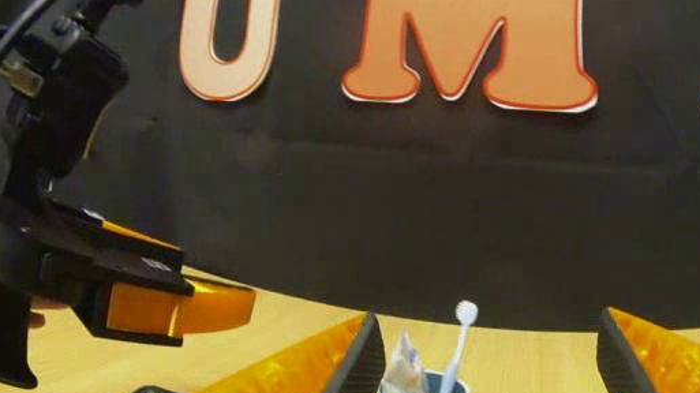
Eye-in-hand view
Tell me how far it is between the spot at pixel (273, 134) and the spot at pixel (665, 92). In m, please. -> Somewhere around 0.632 metres.
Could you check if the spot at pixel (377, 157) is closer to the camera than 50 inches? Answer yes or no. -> yes
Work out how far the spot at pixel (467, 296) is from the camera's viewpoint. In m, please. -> Depth: 0.682 metres.
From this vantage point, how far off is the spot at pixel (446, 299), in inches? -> The depth is 27.5 inches.
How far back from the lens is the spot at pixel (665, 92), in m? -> That's 0.462 metres.
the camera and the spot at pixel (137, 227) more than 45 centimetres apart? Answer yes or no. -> yes
